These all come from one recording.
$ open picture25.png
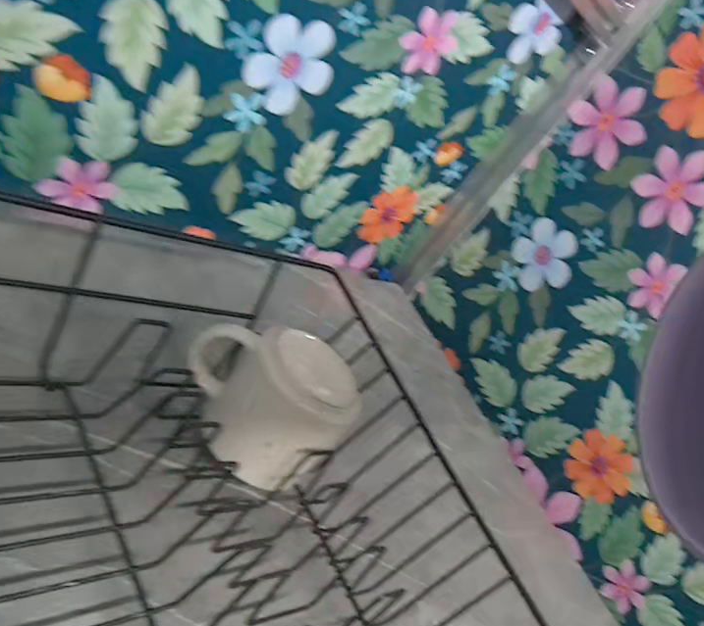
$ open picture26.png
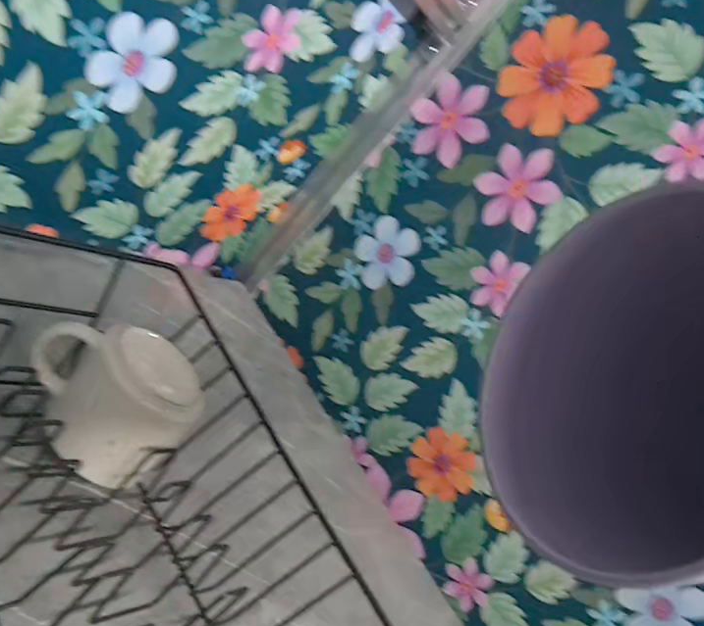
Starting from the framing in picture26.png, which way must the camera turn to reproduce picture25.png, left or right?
left

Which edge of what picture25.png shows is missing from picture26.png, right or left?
left

